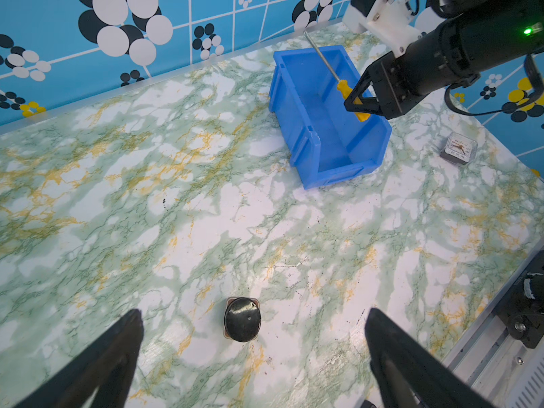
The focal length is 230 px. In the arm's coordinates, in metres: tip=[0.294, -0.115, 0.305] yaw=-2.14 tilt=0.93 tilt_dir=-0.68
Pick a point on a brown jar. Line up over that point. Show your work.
Brown jar: at (242, 320)
Where the gripper would land: (224, 317)
Error right in the image ~ 0.021 m
Error up in the image ~ -0.003 m
Image right, in the arm's axes = (cos(yaw), sin(yaw)) = (cos(-2.14), sin(-2.14)) = (-0.539, -0.842)
Image up, in the arm's axes = (-sin(yaw), cos(yaw)) = (0.842, -0.539)
Move = error right * image right + error up * image up = 0.021 * (-0.539, -0.842) + (-0.003) * (0.842, -0.539) = (-0.014, -0.016) m
Goal = tip + move = (0.294, -0.115) + (-0.014, -0.016) = (0.280, -0.131) m
Distance to move = sqrt((-0.014)**2 + (-0.016)**2) = 0.021 m
Lined up to begin with (within 0.02 m)? 0.021 >= 0.02, so no
